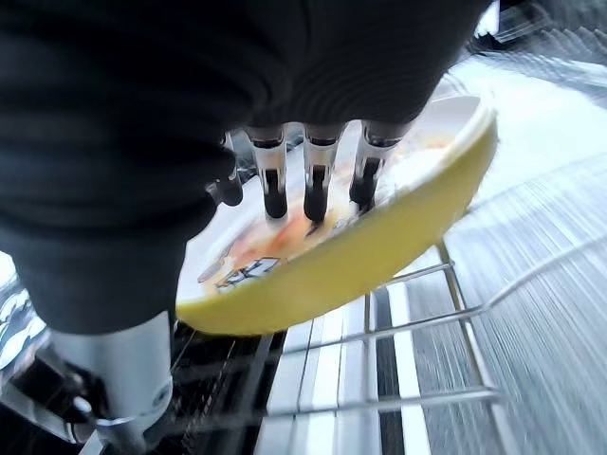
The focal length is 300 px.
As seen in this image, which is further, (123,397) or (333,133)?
(333,133)

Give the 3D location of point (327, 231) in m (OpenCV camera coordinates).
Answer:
(0.024, -0.007, 0.185)

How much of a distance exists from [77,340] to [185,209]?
0.04 meters

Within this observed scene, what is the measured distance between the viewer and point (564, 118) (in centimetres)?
79.0

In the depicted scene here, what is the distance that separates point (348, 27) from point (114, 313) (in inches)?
3.08

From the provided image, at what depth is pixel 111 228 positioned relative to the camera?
5.1 centimetres

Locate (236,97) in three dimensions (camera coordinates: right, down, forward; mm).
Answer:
(-10, -29, 60)

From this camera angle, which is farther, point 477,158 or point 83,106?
point 477,158

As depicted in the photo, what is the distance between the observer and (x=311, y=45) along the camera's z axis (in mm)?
66

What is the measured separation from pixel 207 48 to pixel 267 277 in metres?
0.09

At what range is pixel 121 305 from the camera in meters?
0.06

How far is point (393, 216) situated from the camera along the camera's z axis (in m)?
0.14

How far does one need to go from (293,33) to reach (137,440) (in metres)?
0.11

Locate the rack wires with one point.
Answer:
(416, 332)

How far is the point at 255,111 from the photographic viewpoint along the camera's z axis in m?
0.07

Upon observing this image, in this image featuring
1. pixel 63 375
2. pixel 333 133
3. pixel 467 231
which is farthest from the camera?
pixel 467 231

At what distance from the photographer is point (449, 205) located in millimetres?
152

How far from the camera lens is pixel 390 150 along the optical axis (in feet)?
0.48
